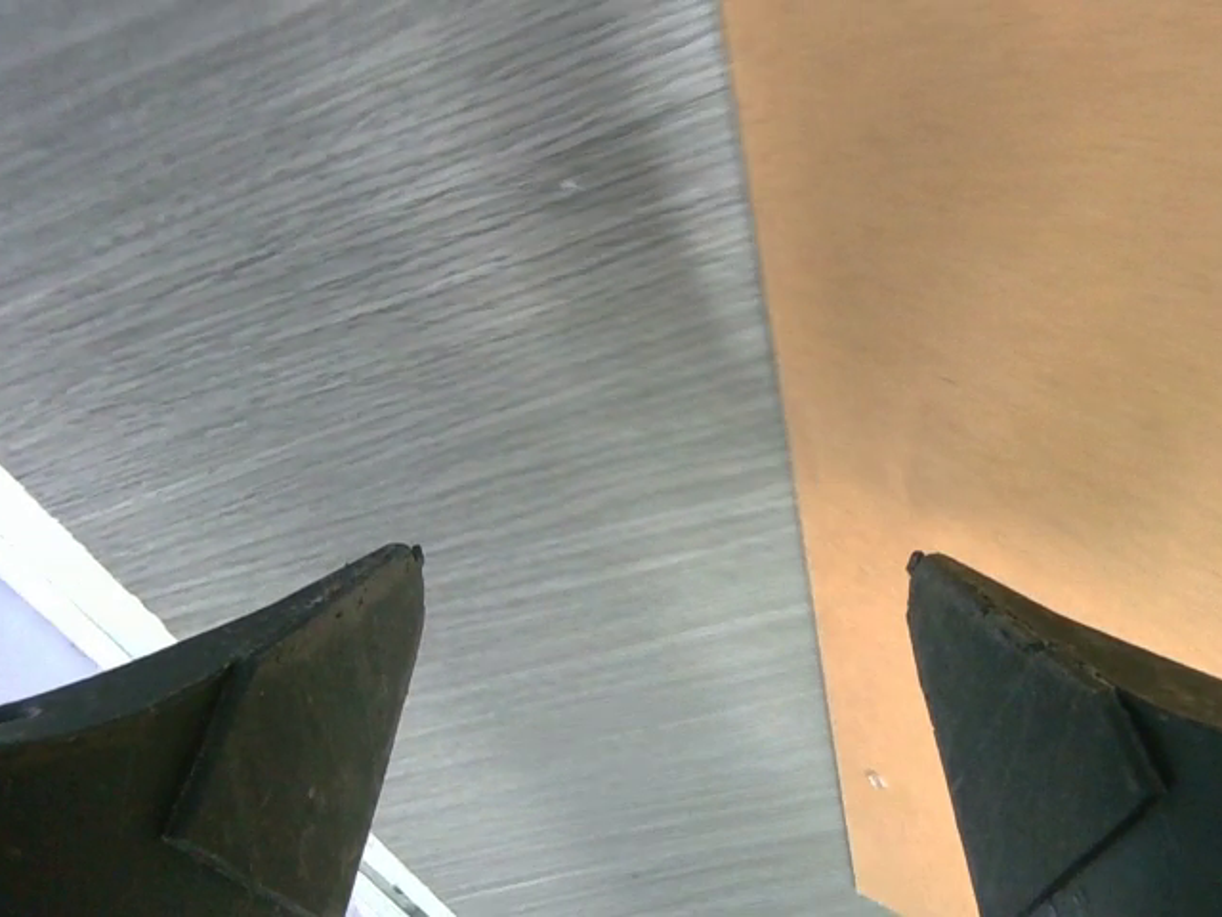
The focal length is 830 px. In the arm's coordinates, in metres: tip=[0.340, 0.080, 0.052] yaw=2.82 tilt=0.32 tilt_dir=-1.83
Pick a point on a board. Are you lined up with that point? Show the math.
Board: at (1110, 287)
Where the gripper would land: (668, 467)
Offset right in the image ≈ 0.073 m
Offset up in the image ≈ 0.047 m
Image right, in the arm's axes = (cos(yaw), sin(yaw)) = (cos(2.82), sin(2.82)) = (-0.949, 0.316)
Image up, in the arm's axes = (-sin(yaw), cos(yaw)) = (-0.316, -0.949)
Move = offset right × image right + offset up × image up = 0.073 × (-0.949, 0.316) + 0.047 × (-0.316, -0.949) = (-0.084, -0.022) m
New position = tip + move = (0.340, 0.080) + (-0.084, -0.022) = (0.256, 0.058) m
Distance to move = √((-0.084)² + (-0.022)²) = 0.087 m
Lined up (within 0.02 m)? 0.087 ≥ 0.02, so no
